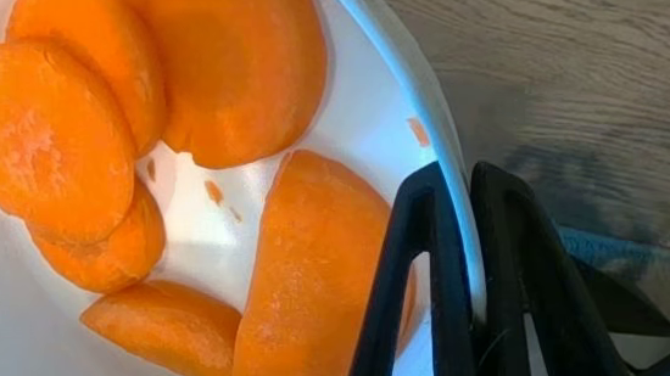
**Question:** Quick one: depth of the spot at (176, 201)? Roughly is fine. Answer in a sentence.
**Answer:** The camera is 16 cm from the spot at (176, 201).

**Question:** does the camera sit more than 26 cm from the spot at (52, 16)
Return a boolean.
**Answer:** false

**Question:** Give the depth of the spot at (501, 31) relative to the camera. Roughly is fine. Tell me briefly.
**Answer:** Depth: 74 cm.

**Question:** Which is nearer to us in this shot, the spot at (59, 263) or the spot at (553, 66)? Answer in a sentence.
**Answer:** The closer one is the spot at (59, 263).

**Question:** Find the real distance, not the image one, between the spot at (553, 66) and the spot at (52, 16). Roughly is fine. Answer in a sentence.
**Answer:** I'd say 66 cm.

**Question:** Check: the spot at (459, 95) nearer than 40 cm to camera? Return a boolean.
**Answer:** false

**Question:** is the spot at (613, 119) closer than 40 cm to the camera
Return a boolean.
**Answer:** false

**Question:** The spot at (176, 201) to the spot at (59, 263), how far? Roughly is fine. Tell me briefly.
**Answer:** Best guess: 3 cm.

